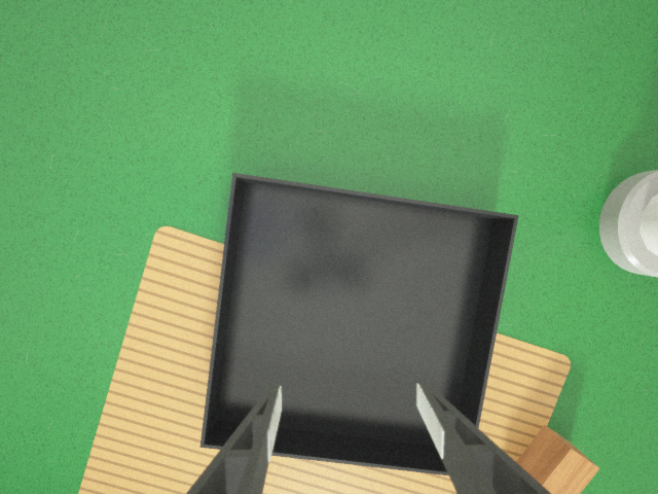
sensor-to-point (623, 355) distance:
29 centimetres.
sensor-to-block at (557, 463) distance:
27 centimetres.
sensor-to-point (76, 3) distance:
25 centimetres.
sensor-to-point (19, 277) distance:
27 centimetres.
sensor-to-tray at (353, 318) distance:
28 centimetres.
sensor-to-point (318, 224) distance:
27 centimetres.
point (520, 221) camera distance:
28 centimetres.
